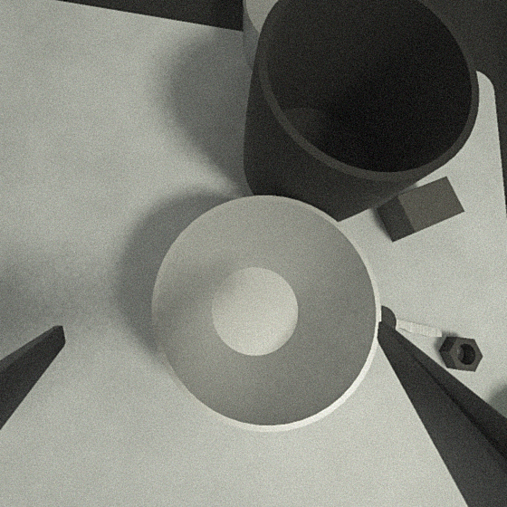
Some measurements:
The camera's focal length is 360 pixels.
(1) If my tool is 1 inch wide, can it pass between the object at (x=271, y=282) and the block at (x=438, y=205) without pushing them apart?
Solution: yes
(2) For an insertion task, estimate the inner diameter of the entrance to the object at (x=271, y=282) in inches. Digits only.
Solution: 4
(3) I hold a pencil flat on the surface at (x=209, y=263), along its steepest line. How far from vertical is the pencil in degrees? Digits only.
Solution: 33
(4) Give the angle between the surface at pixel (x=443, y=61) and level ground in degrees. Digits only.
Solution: 89
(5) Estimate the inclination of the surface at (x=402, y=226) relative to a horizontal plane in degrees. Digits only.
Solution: 90
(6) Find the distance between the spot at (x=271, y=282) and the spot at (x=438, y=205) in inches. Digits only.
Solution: 4
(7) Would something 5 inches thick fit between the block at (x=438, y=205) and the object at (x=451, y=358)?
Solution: no
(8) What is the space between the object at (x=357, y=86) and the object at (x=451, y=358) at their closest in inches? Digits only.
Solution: 4
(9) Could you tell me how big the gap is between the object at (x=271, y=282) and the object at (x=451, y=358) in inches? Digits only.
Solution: 3
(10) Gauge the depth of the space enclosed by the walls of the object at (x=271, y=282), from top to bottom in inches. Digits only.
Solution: 2
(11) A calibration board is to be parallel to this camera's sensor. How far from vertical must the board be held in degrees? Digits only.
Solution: 76
